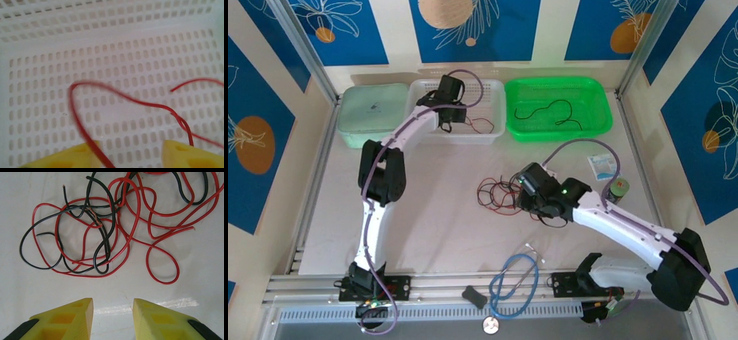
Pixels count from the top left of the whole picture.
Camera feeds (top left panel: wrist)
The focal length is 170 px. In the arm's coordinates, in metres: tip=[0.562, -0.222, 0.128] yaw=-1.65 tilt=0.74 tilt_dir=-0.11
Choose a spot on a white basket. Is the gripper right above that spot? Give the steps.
White basket: pixel (119, 5)
Spot straight below the gripper: (129, 143)
Gap right in the image ≈ -0.008 m
Gap up in the image ≈ 0.141 m
Image right, in the arm's axes = (cos(yaw), sin(yaw)) = (cos(-1.65), sin(-1.65)) = (-0.079, -0.997)
Image up, in the arm's axes = (-sin(yaw), cos(yaw)) = (0.997, -0.079)
Move = gap right · image right + gap up · image up = -0.008 · (-0.079, -0.997) + 0.141 · (0.997, -0.079) = (0.141, -0.003) m
New position = tip + move = (0.562, -0.222) + (0.141, -0.003) = (0.703, -0.225) m
Distance to move = √(0.141² + (-0.003)²) = 0.141 m
Lined up (within 0.02 m)? 0.141 ≥ 0.02, so no
